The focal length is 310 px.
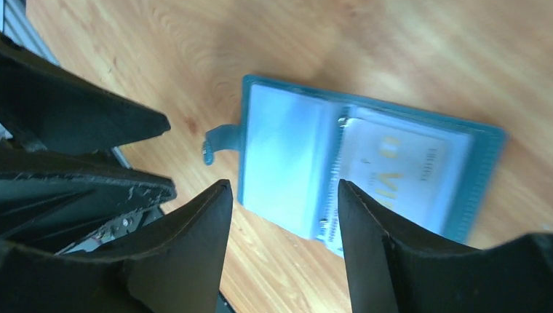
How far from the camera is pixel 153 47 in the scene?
0.28 meters

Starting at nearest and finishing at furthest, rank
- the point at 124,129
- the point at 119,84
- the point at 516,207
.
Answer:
the point at 516,207, the point at 124,129, the point at 119,84

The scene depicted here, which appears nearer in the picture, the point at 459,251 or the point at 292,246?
the point at 459,251

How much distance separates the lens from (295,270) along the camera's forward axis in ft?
0.80

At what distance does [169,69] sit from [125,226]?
17.8cm

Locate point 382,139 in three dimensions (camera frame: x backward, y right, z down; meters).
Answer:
(-0.167, 0.057, -0.009)

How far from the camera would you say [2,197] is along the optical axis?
119 millimetres

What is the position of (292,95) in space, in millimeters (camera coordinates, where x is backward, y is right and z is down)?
(-194, 10, -38)

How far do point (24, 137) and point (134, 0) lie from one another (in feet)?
0.59

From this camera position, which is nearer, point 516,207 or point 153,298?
point 153,298

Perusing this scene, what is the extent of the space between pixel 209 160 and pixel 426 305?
0.19 meters

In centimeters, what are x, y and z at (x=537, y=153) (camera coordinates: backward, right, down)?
(-13.6, 11.8, -0.1)

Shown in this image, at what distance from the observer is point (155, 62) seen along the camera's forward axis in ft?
0.95

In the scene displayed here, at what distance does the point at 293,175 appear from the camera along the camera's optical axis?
207 millimetres

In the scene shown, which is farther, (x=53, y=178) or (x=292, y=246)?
(x=292, y=246)

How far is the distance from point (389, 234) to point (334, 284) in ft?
0.53

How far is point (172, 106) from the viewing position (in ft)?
0.94

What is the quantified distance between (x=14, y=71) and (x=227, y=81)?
12.8 cm

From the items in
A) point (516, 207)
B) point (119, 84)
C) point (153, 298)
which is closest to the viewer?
point (153, 298)

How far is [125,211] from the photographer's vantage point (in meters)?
0.15

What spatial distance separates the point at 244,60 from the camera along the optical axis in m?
0.23

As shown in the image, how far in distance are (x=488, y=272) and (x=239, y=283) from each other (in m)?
0.28

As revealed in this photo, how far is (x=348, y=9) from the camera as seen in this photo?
172 mm
